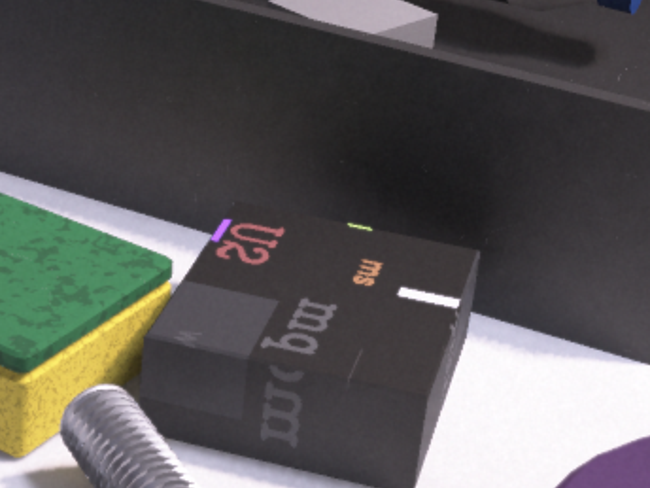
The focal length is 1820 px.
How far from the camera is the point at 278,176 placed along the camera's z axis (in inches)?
21.51

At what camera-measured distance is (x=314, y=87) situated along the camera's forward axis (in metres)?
0.53

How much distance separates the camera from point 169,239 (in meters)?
0.56

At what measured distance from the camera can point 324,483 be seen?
45.3 centimetres
